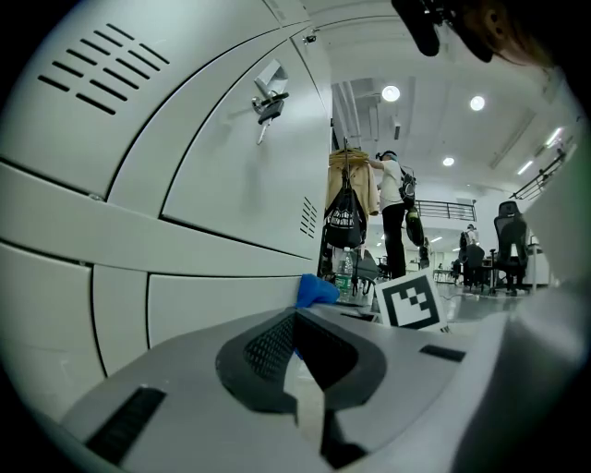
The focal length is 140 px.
Next, the distance between the spot at <389, 313> and the spot at <284, 288>. (Unit: mm) About 133 millimeters
Guess how far the cloth at <317, 288> is from the lens. (Unit: mm) About 211 millimeters
